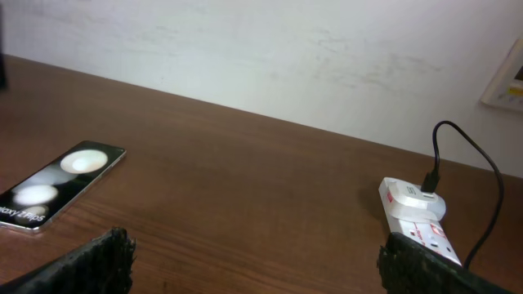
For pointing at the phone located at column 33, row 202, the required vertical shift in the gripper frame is down.
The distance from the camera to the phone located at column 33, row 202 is 29.0 centimetres.
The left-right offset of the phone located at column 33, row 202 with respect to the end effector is 25.0 centimetres to the left.
